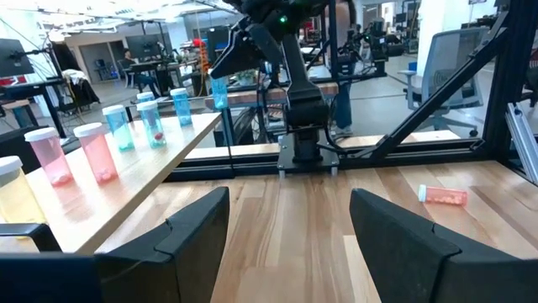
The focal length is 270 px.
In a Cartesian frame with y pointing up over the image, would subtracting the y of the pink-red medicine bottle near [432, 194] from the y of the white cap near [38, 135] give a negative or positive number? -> positive
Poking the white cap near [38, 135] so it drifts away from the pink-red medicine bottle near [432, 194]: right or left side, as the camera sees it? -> right
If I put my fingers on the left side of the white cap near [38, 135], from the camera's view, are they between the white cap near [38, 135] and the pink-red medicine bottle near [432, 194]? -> no
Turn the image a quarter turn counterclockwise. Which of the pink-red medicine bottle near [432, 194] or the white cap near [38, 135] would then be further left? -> the white cap
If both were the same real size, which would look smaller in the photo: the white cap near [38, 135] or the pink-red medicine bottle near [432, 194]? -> the pink-red medicine bottle
